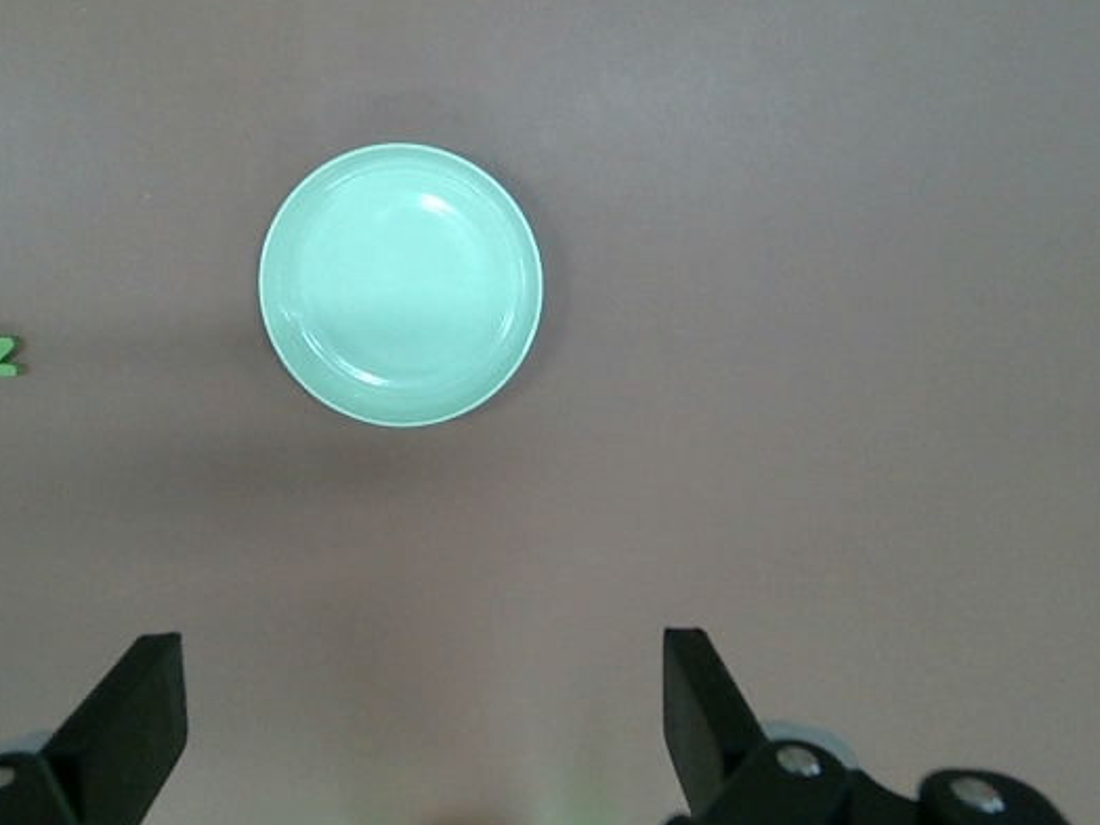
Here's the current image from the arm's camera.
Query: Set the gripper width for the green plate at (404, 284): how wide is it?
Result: That'd be about 19.9 cm.
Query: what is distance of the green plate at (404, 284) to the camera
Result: 58.8 cm.
